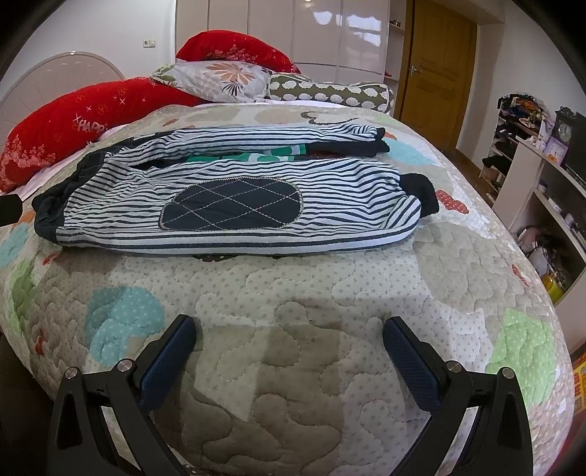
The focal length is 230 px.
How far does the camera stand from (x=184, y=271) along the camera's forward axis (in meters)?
0.122

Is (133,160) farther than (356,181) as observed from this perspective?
Yes

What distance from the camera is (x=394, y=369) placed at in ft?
0.286

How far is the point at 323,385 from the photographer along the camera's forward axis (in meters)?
0.084

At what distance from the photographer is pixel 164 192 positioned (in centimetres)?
18.2

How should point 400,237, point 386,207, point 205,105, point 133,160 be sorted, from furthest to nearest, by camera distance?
1. point 205,105
2. point 133,160
3. point 386,207
4. point 400,237

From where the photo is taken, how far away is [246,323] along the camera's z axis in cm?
10.2

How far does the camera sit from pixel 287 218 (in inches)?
5.98

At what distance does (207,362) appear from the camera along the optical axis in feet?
0.291

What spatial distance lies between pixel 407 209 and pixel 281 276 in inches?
3.95

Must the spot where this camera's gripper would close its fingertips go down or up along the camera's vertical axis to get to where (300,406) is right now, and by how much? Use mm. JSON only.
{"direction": "down", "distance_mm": 28}

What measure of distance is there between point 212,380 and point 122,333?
0.059m

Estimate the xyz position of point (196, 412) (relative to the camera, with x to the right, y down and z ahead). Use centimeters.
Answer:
(-4.0, 6.9, 7.3)

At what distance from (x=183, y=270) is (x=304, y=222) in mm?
84

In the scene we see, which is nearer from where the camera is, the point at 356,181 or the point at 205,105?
the point at 356,181

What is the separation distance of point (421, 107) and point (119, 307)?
10.268 ft

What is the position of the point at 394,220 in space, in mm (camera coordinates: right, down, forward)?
(74, -23, 146)

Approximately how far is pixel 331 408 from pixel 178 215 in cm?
15.8

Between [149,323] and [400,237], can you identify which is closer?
[149,323]

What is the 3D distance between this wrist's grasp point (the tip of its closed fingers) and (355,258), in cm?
5.1

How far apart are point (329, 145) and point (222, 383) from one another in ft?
0.806

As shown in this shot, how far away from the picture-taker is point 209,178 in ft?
0.652

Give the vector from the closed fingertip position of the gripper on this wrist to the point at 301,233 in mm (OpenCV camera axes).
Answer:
(6, -48, 10)

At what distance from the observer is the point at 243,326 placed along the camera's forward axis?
101 millimetres

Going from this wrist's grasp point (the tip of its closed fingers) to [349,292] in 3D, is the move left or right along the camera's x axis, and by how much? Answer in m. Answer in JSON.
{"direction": "right", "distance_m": 0.031}

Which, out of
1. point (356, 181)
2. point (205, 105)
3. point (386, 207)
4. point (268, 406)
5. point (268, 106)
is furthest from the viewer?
point (205, 105)

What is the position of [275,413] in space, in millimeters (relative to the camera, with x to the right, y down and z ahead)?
(-6, 66, 76)
